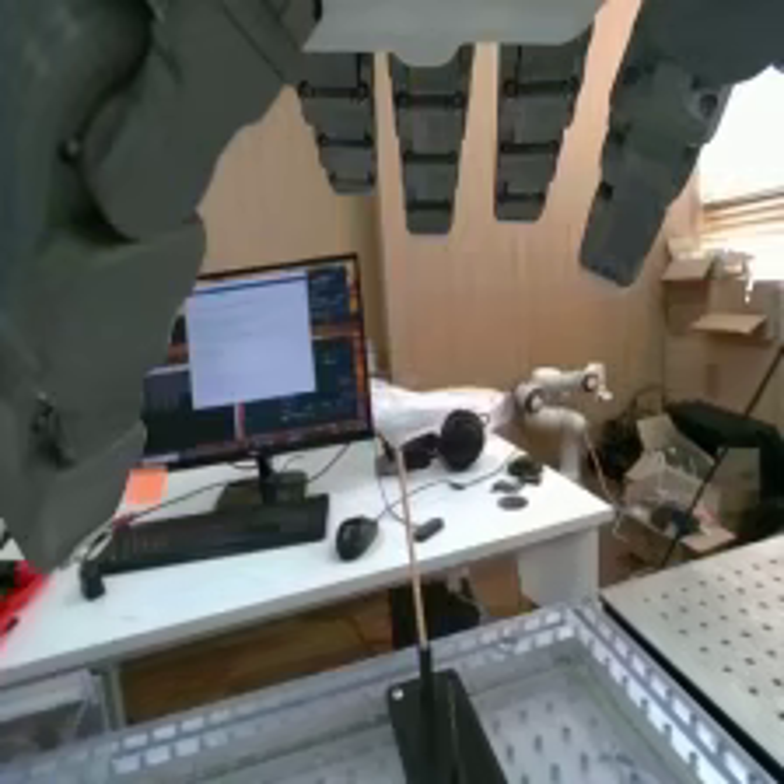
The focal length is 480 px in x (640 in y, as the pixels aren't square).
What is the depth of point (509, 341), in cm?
281.2
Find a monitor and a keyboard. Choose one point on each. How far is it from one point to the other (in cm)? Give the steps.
Monitor: pixel (264, 362), depth ≈ 106.9 cm
Keyboard: pixel (239, 530), depth ≈ 91.9 cm
Gap in the image plane ≈ 25.0 cm
Depth gap = 106.9 - 91.9 = 15.0 cm
Distance = √(gap in the image plane² + depth gap²) = √(25.0² + 15.0²) = 29.2 cm
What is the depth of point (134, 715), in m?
1.62
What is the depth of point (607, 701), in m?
0.41
